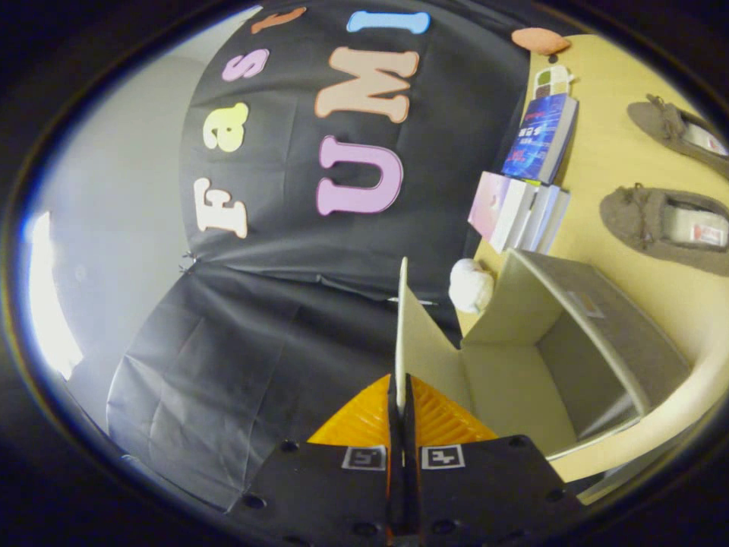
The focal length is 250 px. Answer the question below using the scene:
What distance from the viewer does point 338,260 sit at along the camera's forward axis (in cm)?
103.7

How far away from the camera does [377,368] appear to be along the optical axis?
0.774 meters

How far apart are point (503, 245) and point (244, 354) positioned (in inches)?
34.27

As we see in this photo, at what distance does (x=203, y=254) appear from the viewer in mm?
1120

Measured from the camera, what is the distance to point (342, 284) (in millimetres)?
1090

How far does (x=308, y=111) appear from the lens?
666mm

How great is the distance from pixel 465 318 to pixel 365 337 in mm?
367

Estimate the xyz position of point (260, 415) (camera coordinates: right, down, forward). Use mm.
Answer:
(-345, 487, 597)

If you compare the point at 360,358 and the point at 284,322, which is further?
the point at 284,322

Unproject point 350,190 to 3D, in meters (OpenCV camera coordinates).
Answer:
(-0.058, -0.339, 0.845)

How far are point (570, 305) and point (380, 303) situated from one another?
875 mm

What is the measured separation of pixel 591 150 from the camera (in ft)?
0.809

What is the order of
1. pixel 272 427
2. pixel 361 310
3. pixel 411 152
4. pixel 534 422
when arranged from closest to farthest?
pixel 534 422 → pixel 272 427 → pixel 411 152 → pixel 361 310

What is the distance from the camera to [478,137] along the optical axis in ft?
2.116

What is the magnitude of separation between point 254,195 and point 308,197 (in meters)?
0.240

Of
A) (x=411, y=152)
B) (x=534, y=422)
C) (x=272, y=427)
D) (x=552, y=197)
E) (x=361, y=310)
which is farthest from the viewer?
(x=361, y=310)

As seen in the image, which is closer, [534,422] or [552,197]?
[534,422]

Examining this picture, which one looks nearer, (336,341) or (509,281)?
(509,281)

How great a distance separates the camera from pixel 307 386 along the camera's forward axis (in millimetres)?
703

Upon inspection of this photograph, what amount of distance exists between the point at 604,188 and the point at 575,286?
23.6 centimetres

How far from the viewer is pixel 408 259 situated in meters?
0.987

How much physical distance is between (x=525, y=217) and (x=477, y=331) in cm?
26.0

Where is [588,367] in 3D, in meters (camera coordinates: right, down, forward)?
(0.311, 0.153, 0.219)
